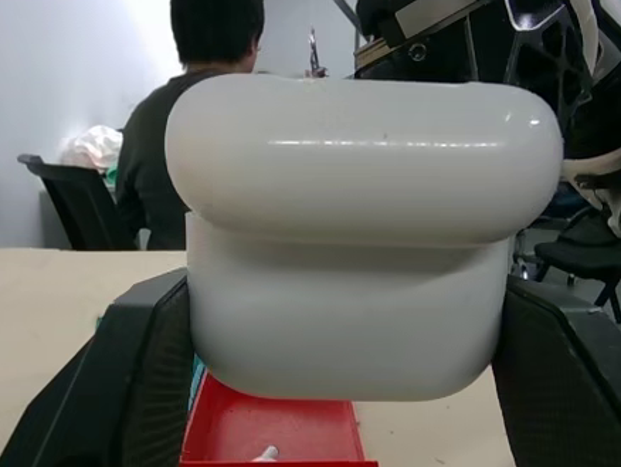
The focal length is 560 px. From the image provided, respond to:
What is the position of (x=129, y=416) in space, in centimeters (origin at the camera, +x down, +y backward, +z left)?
(2.1, -6.2, 2.0)

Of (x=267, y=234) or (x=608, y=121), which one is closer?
(x=267, y=234)

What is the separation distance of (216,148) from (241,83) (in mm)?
12

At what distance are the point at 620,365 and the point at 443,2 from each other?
125 millimetres

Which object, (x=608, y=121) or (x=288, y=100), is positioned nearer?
(x=288, y=100)

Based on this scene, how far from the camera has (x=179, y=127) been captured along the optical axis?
78 millimetres

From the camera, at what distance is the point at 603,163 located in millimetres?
297

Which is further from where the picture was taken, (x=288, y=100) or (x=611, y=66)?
(x=611, y=66)

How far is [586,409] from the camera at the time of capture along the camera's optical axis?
6.4 centimetres

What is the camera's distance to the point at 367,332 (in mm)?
85

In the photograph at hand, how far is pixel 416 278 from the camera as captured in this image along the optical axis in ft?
0.276

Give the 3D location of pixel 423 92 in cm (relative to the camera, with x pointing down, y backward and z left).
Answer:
(-2.0, -8.1, -1.6)

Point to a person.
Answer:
(152, 138)

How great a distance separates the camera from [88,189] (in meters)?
1.030

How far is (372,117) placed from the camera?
0.077m

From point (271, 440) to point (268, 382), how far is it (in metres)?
0.231

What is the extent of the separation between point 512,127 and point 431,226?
17mm

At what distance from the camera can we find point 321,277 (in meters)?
0.084
